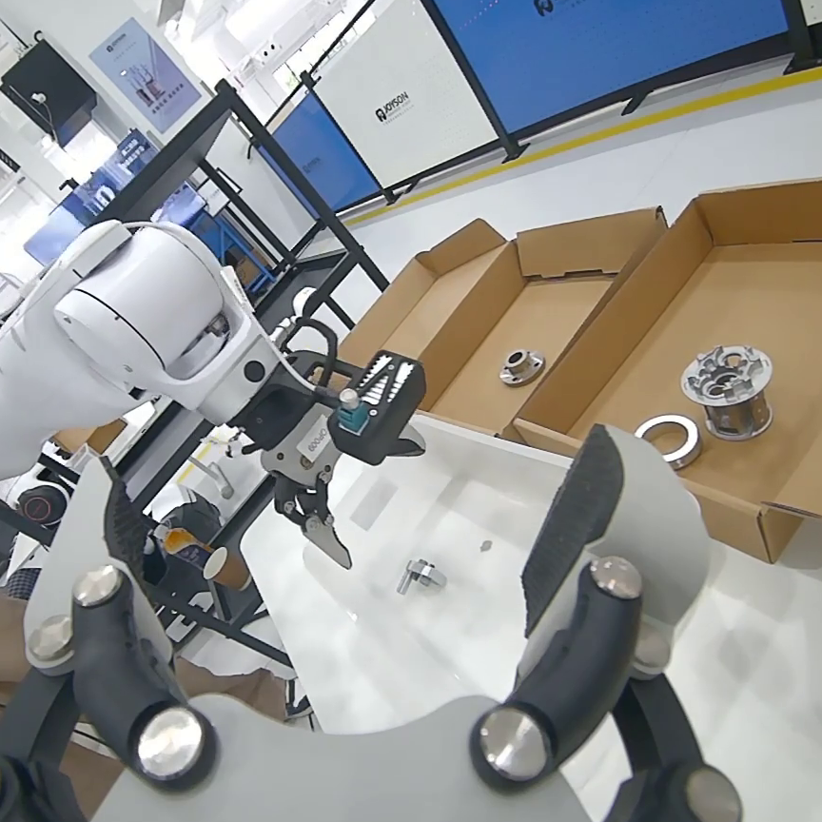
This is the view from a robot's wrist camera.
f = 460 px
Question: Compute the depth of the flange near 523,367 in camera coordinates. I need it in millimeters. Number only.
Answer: 551

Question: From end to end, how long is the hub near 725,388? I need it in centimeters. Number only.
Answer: 7.4

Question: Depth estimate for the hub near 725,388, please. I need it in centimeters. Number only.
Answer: 33.0

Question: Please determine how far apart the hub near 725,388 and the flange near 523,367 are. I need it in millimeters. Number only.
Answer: 237

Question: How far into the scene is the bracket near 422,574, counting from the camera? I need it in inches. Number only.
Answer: 17.7

